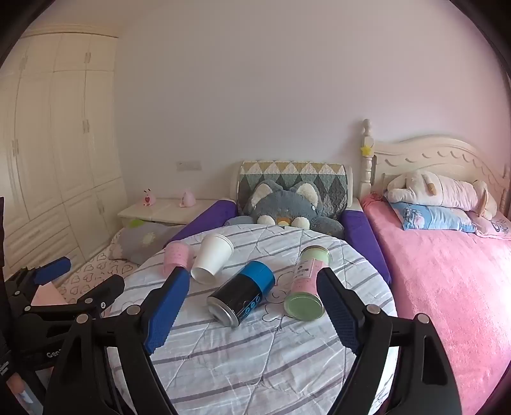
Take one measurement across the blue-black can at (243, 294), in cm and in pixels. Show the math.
Real size ≈ 6.1 cm
Endpoints: (228, 279), (256, 307)
Size in pixels = sqrt((256 - 228)^2 + (307 - 279)^2) = 40 px
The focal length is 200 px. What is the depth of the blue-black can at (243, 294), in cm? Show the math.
Depth = focal length * real size / size in pixels = 200 * 6.1 / 40 = 30.5 cm
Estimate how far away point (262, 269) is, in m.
0.322
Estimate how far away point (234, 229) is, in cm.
57.6
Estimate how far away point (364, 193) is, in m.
1.112
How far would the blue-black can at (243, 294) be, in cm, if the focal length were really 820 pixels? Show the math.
Depth = focal length * real size / size in pixels = 820 * 6.1 / 40 = 125.0 cm
